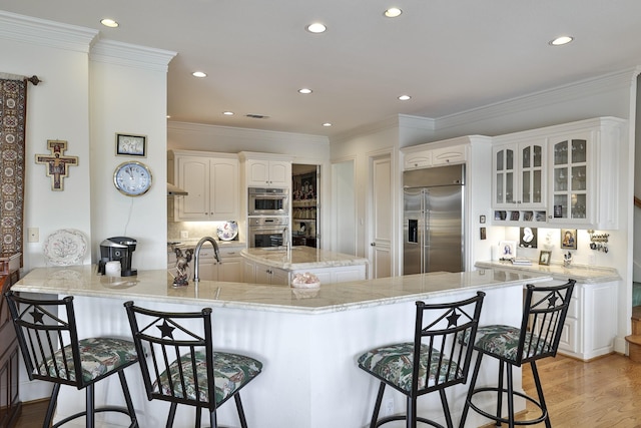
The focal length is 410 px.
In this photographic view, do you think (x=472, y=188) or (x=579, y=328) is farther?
(x=472, y=188)

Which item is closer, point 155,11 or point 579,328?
point 155,11

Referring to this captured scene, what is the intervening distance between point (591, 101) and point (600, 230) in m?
1.30

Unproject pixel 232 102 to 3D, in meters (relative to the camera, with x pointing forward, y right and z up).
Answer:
(4.88, -1.05, 1.33)

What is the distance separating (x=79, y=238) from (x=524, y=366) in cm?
374

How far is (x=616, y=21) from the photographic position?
2.77m

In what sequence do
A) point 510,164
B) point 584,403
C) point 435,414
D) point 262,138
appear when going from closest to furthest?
1. point 435,414
2. point 584,403
3. point 510,164
4. point 262,138

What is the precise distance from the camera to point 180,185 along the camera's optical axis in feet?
19.4

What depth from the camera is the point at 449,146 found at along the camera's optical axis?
4.96 metres

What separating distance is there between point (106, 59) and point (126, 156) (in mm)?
757

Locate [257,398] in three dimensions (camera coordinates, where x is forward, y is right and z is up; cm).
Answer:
(218, -33, -98)

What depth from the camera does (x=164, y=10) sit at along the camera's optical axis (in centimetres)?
261

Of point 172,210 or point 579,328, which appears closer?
point 579,328

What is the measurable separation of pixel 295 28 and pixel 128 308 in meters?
2.15

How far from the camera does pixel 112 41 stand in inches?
121

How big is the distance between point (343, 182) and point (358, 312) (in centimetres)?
528

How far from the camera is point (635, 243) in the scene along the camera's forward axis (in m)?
4.43

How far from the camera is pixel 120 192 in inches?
125

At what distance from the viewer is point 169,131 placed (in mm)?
6070

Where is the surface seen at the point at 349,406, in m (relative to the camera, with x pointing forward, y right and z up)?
(2.17, 0.15, -1.02)

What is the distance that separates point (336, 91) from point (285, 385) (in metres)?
3.23

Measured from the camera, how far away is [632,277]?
14.0 feet

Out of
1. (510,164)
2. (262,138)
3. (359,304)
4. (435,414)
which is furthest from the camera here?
(262,138)
